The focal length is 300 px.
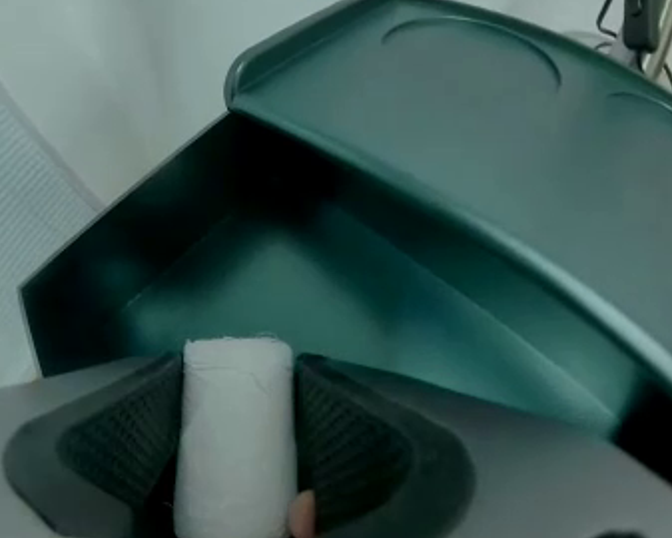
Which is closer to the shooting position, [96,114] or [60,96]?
[60,96]

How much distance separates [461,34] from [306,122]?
10.1cm

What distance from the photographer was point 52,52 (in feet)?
1.259

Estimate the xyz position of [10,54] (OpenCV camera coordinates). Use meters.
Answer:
(-0.700, -0.453, 0.294)

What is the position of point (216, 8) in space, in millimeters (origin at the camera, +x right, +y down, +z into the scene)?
(-198, -489, 400)

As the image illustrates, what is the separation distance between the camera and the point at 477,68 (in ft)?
0.373

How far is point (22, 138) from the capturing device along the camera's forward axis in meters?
0.417

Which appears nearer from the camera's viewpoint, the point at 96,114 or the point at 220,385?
the point at 220,385

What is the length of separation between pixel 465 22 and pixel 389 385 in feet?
0.564

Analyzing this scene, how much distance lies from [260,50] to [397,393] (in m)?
0.128

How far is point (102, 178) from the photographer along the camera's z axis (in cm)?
69.2

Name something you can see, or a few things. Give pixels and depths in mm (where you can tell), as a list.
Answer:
- white cylindrical roll (234, 455): 89 mm
- teal box (399, 268)

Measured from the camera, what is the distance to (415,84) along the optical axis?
0.109 meters

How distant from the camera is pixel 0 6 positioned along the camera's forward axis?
0.696ft

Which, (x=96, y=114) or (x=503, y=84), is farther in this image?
(x=96, y=114)

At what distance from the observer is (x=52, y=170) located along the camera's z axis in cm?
53.0

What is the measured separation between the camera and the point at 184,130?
2.392 ft

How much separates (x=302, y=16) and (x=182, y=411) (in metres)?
0.572
